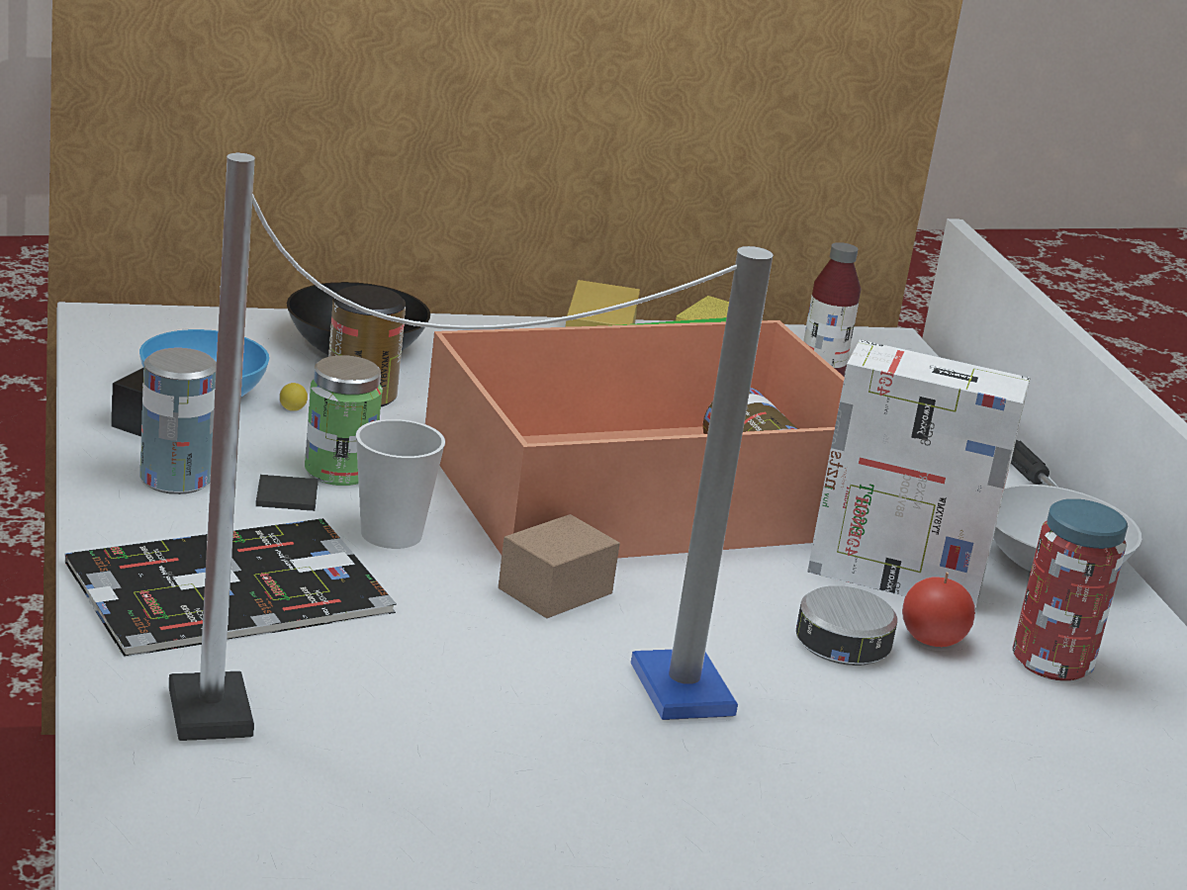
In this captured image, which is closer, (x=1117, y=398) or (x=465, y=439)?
(x=465, y=439)

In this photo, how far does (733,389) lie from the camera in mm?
1588

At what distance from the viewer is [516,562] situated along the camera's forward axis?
180.7 cm

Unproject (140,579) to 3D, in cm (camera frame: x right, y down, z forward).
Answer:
(-38.1, 11.4, 175.3)

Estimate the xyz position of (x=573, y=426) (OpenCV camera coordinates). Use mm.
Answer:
(-21, -19, 2139)

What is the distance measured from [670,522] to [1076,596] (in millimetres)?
375

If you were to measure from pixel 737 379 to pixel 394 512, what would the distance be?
0.410 metres

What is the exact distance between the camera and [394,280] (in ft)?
8.033

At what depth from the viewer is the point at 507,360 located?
2075 millimetres

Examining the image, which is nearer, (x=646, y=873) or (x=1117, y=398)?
(x=646, y=873)

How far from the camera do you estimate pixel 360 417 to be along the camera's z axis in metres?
1.945

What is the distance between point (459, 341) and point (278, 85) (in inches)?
18.02

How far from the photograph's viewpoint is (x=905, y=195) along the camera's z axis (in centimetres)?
255.0

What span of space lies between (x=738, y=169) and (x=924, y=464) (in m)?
0.724

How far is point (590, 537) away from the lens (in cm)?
183.0

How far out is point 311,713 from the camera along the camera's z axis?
161.8 centimetres

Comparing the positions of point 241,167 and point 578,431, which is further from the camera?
point 578,431
